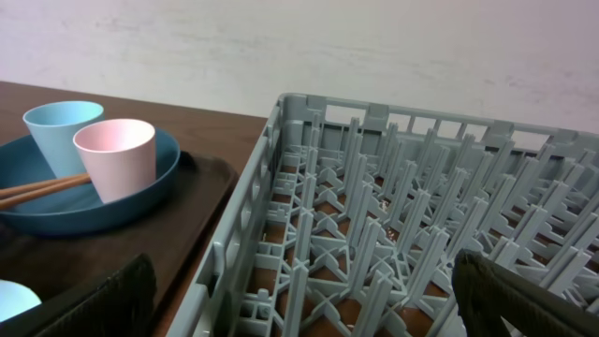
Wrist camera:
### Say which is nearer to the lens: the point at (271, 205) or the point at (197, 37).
The point at (271, 205), I think.

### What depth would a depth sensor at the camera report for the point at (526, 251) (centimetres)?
32.8 centimetres, roughly.

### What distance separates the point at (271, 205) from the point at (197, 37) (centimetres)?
roughly 37.2 centimetres

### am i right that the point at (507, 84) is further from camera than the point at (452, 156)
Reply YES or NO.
YES.

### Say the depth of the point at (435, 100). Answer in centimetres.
55.6 centimetres from the camera.

